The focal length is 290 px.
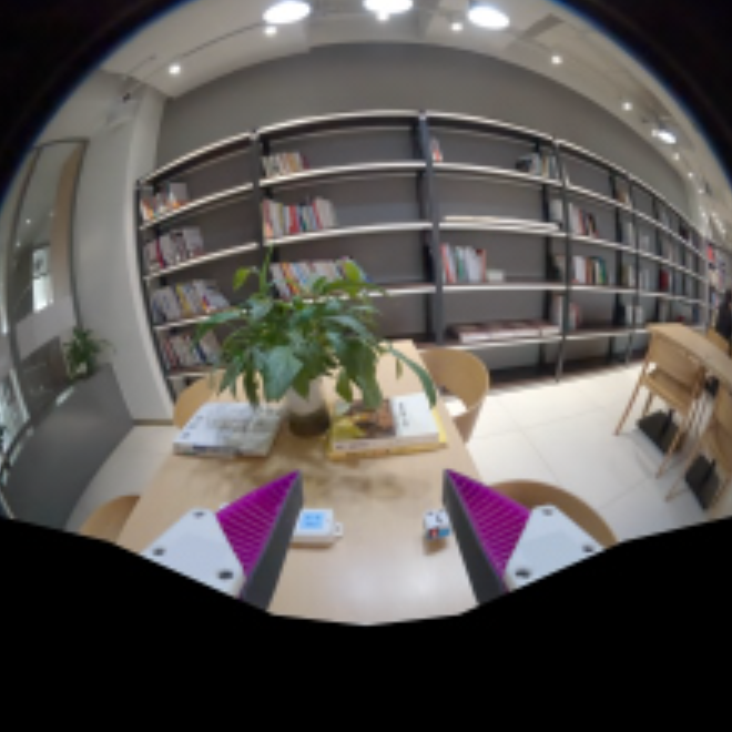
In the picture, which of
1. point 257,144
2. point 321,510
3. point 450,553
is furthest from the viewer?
point 257,144

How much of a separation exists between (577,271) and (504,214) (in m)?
0.792

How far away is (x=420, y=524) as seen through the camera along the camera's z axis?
38.4 centimetres

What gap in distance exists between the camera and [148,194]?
1513mm

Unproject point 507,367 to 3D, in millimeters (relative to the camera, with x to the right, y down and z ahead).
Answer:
(1246, 17, 2359)

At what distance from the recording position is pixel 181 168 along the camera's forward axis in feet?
4.798

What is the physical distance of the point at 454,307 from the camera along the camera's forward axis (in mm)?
2155

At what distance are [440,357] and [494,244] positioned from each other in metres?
1.437

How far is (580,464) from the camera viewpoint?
4.054 ft

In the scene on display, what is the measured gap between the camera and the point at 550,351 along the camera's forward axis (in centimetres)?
229.3

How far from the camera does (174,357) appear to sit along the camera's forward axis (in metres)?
2.046

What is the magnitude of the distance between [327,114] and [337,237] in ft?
3.064

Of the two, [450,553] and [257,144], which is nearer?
[450,553]

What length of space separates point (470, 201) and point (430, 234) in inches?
18.18

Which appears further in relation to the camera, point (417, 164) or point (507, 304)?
point (507, 304)

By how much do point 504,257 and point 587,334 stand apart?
0.986 metres

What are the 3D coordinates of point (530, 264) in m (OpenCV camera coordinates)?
(1.355, -0.830, 2.012)

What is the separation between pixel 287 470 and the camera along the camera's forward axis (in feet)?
1.708

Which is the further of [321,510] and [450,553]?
[321,510]

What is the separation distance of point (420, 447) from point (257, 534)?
479 mm

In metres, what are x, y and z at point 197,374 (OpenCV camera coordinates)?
(-1.297, 0.068, 1.983)

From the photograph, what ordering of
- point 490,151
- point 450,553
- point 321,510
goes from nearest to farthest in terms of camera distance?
point 450,553 → point 321,510 → point 490,151

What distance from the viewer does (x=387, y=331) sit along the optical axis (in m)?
2.246
